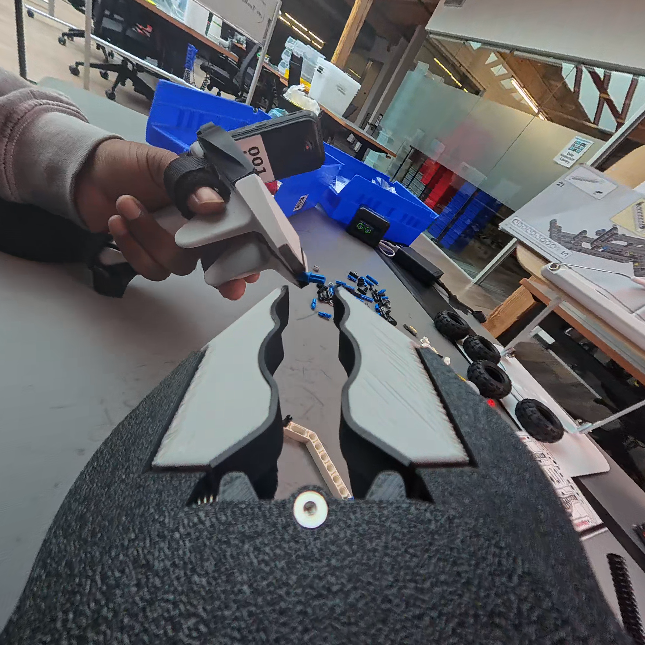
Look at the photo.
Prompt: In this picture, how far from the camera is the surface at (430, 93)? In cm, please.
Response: About 494.6 cm

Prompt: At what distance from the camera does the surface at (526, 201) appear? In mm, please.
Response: About 3749 mm

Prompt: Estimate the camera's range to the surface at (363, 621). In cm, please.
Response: About 4.1 cm

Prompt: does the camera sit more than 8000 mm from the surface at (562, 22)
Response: No

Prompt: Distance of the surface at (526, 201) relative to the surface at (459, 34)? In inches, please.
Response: About 113.6 in

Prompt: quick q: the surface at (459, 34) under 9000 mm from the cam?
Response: Yes

